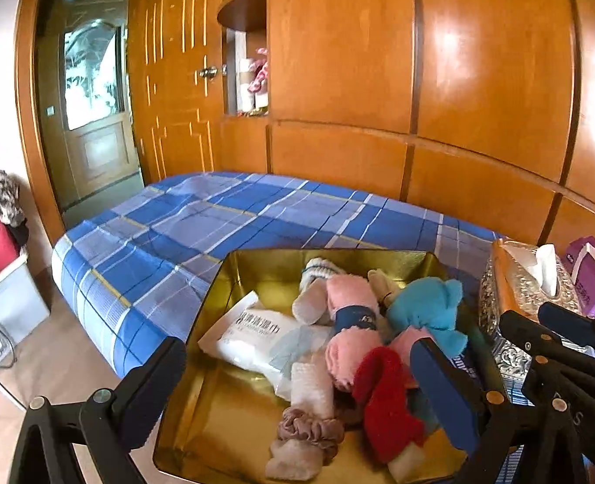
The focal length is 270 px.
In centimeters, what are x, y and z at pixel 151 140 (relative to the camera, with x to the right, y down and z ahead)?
(-99.1, -70.7, 154.3)

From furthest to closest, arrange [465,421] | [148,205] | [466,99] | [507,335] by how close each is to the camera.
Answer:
[148,205] → [466,99] → [507,335] → [465,421]

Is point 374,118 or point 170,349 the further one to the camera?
point 374,118

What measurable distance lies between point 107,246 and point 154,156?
1.413 m

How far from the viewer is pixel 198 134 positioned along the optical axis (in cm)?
132.7

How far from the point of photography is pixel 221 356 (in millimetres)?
236

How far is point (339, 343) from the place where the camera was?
0.217m

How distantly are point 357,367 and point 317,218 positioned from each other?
0.356m

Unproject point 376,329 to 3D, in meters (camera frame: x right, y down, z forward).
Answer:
(0.072, 0.079, 0.229)

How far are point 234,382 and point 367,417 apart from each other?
135 millimetres

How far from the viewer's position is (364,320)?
230mm

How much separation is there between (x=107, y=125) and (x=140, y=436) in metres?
3.675

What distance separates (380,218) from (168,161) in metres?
1.499

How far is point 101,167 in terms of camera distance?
8.515 ft

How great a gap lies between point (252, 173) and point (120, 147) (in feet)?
10.054

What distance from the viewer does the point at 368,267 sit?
346 millimetres

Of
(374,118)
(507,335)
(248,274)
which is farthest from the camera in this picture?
(374,118)

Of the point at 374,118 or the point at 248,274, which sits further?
the point at 374,118

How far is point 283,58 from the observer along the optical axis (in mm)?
584

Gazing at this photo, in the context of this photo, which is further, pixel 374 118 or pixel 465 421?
pixel 374 118

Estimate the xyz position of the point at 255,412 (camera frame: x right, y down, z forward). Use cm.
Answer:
(-3.8, 15.4, 20.8)

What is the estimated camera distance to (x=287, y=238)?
46.6 cm

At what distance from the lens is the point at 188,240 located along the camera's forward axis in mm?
467
